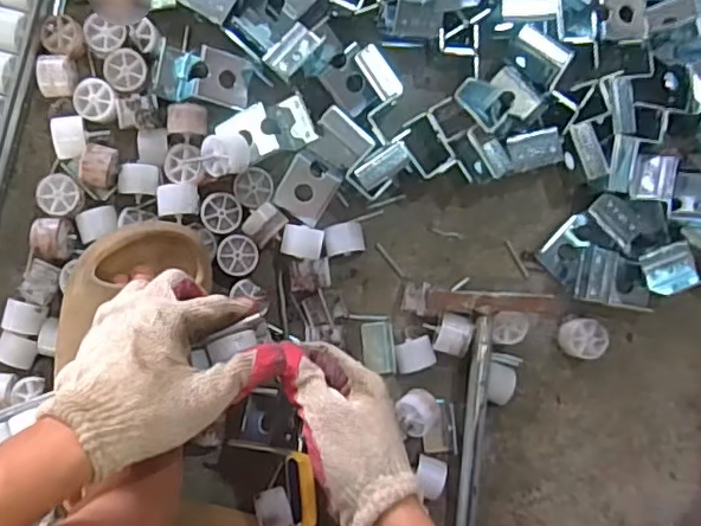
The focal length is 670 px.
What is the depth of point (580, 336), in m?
0.575
